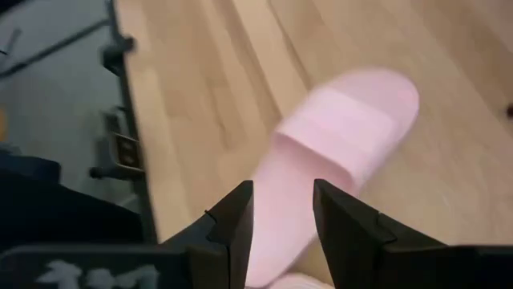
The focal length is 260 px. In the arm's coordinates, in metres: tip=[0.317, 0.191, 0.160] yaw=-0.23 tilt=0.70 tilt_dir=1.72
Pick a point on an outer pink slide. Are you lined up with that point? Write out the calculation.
Outer pink slide: at (335, 140)
Spot straight below the gripper: (317, 208)
Offset right in the image ≈ 0.023 m
Offset up in the image ≈ 0.053 m
Image right, in the arm's axes = (cos(yaw), sin(yaw)) = (cos(-0.23), sin(-0.23)) = (0.974, -0.228)
Image up, in the arm's axes = (-sin(yaw), cos(yaw)) = (0.228, 0.974)
Move = offset right × image right + offset up × image up = 0.023 × (0.974, -0.228) + 0.053 × (0.228, 0.974) = (0.034, 0.046) m
New position = tip + move = (0.317, 0.191) + (0.034, 0.046) = (0.351, 0.237) m
Distance to move = √(0.034² + 0.046²) = 0.057 m
Lined up (within 0.02 m)? 0.057 ≥ 0.02, so no
